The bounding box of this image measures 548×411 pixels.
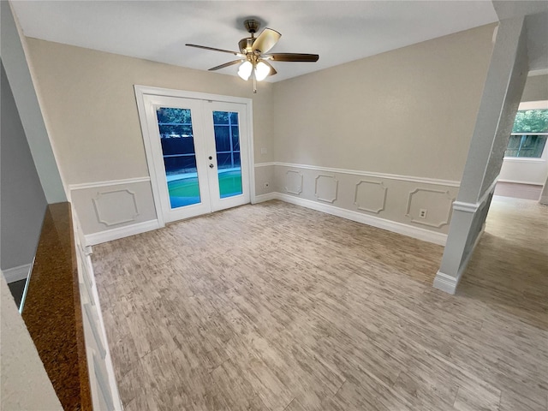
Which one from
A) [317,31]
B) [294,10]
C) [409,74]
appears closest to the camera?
[294,10]

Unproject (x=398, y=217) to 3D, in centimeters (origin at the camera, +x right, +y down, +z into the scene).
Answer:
(178, 18, 333)

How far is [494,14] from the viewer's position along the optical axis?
204 centimetres

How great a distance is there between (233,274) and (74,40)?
9.86ft

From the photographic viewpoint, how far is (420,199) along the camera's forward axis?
10.0 feet

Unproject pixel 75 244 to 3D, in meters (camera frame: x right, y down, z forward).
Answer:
(-1.16, 0.23, 1.36)

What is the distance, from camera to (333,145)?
12.6ft

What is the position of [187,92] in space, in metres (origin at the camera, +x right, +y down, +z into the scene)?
(-1.29, -1.70, 3.48)

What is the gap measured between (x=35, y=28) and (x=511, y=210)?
23.6 ft

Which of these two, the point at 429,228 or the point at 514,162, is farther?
the point at 514,162

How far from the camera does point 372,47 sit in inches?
111

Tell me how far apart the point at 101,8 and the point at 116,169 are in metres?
1.79

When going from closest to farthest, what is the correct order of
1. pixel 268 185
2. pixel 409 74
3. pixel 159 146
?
pixel 409 74, pixel 159 146, pixel 268 185

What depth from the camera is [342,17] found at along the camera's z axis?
2.09m

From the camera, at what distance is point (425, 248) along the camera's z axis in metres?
2.91

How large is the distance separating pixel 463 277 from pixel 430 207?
0.95 metres

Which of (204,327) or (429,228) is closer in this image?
(204,327)

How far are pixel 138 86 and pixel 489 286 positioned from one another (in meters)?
4.57

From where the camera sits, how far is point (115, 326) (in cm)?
183

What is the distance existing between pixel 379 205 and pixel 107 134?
385 cm

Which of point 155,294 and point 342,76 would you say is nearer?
point 155,294

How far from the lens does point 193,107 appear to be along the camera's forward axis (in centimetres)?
362

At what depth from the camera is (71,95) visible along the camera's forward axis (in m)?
2.65
